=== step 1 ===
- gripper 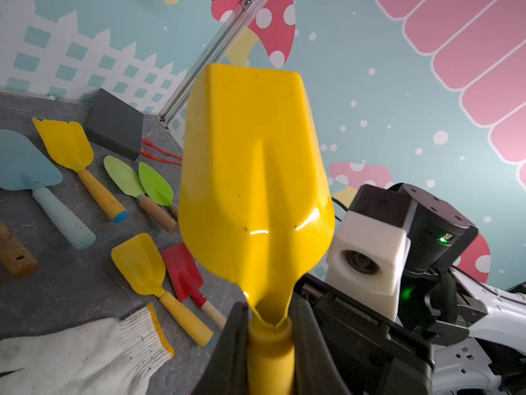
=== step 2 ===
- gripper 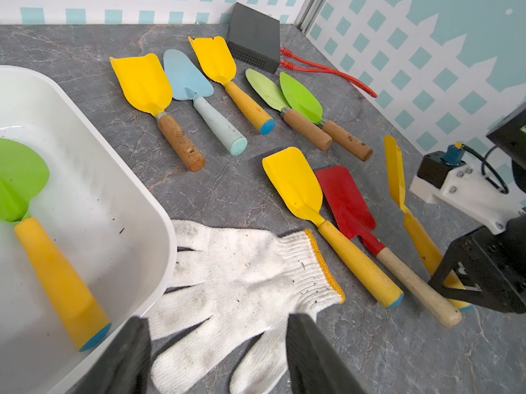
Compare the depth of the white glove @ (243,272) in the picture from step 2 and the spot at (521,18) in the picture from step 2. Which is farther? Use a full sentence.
Comparing the white glove @ (243,272) in the picture from step 2 with the spot at (521,18) in the picture from step 2, the object at greater depth is the spot at (521,18) in the picture from step 2.
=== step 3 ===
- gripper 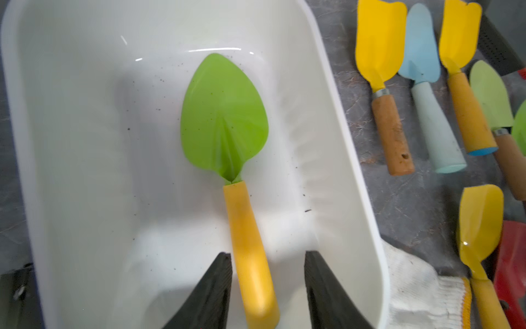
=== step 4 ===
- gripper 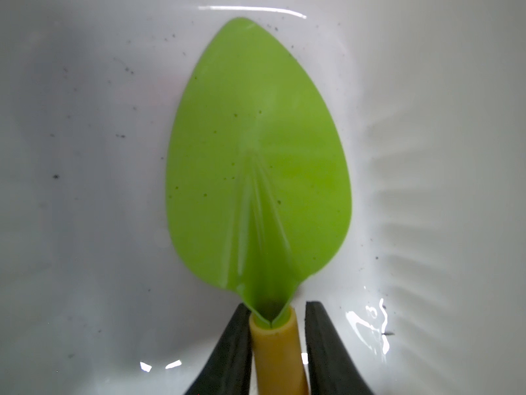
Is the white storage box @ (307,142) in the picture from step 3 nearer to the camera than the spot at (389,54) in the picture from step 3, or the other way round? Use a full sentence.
Between the spot at (389,54) in the picture from step 3 and the white storage box @ (307,142) in the picture from step 3, the lens is nearest to the white storage box @ (307,142) in the picture from step 3.
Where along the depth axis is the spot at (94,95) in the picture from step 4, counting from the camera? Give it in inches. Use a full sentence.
The spot at (94,95) in the picture from step 4 lies at roughly 3.5 inches from the camera.
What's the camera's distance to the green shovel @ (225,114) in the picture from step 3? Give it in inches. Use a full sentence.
The range from the camera to the green shovel @ (225,114) in the picture from step 3 is 5.5 inches.
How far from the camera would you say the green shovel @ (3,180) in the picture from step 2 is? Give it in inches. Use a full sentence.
Looking through the camera, the green shovel @ (3,180) in the picture from step 2 is about 8.0 inches away.
